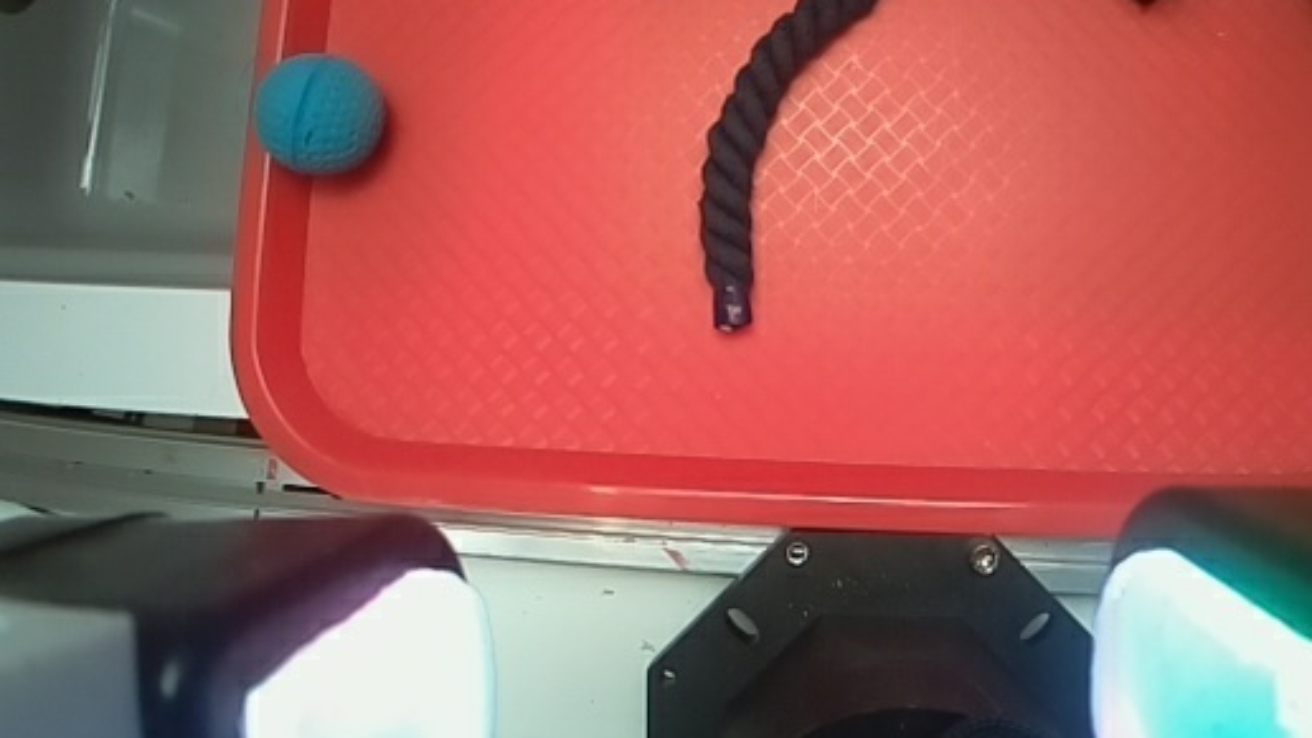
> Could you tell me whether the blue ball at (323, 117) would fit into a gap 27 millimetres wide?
nope
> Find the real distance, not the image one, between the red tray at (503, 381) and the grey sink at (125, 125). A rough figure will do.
The real-world distance between the red tray at (503, 381) and the grey sink at (125, 125) is approximately 184 millimetres.
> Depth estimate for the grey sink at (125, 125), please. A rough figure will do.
The range from the camera to the grey sink at (125, 125) is 307 millimetres.
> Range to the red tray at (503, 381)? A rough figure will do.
The distance from the camera to the red tray at (503, 381) is 287 millimetres.
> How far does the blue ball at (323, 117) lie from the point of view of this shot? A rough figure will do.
Judging by eye, the blue ball at (323, 117) is 269 millimetres from the camera.
